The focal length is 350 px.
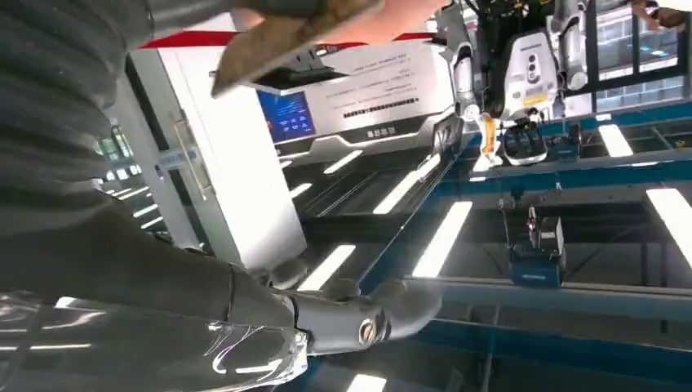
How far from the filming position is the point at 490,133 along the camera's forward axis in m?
1.83

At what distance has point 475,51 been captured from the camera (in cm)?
168.3

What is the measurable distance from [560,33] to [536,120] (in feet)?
1.36

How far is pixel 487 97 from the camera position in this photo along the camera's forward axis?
1741 millimetres

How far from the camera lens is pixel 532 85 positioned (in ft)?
5.33

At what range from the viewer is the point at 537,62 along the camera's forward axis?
1.60m

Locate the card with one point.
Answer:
(286,33)

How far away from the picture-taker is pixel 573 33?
65.99 inches

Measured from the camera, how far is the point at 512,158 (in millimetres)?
1854

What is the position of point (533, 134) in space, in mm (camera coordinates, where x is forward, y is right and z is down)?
(1818, 965, -332)

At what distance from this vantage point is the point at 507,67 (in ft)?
5.27

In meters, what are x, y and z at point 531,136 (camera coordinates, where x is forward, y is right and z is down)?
(1.820, 0.958, -0.319)
